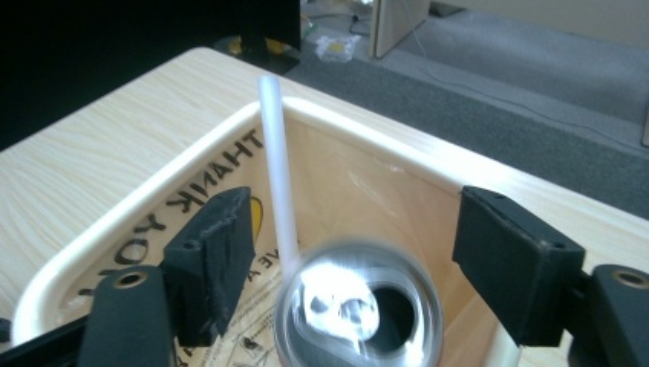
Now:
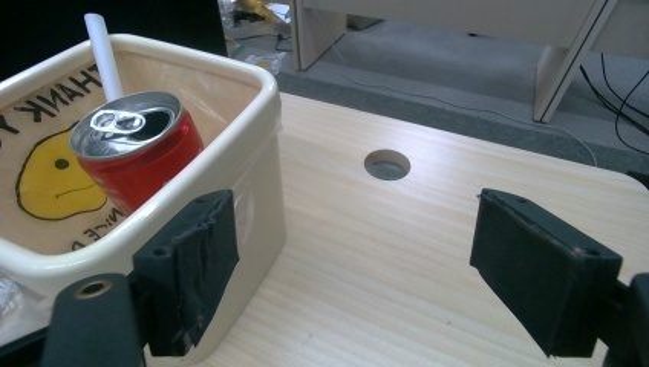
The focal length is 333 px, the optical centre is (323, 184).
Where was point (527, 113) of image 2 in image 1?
[634, 135]
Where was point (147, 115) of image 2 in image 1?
[379, 293]
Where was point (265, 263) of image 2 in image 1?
out of view
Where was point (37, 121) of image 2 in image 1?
[185, 211]
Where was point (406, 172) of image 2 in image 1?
hidden
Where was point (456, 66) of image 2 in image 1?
[551, 69]
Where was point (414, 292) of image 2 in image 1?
out of view
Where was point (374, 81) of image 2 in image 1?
[454, 78]
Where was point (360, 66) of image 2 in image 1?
[440, 59]
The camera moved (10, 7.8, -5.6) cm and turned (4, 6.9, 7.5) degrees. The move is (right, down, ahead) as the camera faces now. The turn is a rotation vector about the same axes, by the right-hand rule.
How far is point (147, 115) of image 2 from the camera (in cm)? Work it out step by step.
Same point in image 1: (379, 293)
Lens distortion: small
Without the rotation = (379, 293) rotated by (-4, -6.9, -7.5) degrees = (355, 312)
Parallax in x = 355 - 147 = 208 px
Pixels from centre = 355 - 323 = 32 px
Depth = (focal length × move right - pixels from centre × move ahead) / parallax = (333 × 10 - 32 × (-5.6)) / 208 = (3330 - (-179.2)) / 208 = 3509.2 / 208 = 16.9 cm
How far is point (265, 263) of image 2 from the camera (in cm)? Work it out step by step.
Same point in image 1: out of view, so can't triangulate
Estimated depth ≈ 26.5 cm
